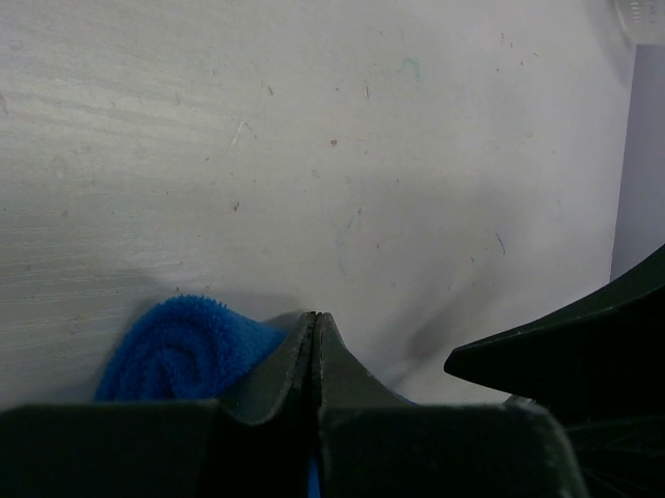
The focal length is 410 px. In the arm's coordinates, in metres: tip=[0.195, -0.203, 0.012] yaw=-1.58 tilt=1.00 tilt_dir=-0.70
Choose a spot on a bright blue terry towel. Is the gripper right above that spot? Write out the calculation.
Bright blue terry towel: pixel (190, 347)
Where the gripper would land: (302, 314)
Offset right in the picture ≈ -0.055 m
Offset up in the picture ≈ 0.007 m (measured in the arm's xy plane; from this camera angle, the point appears below the landing spot)
Picture right, in the arm's axes = (cos(yaw), sin(yaw)) = (cos(-1.58), sin(-1.58)) = (-0.009, -1.000)
Picture up, in the arm's axes = (-sin(yaw), cos(yaw)) = (1.000, -0.009)
Move = offset right × picture right + offset up × picture up = -0.055 × (-0.009, -1.000) + 0.007 × (1.000, -0.009) = (0.007, 0.055) m
Goal = tip + move = (0.195, -0.203) + (0.007, 0.055) = (0.202, -0.148) m
Distance to move = √(0.007² + 0.055²) = 0.055 m
Lined up (within 0.02 m)? 0.055 ≥ 0.02, so no
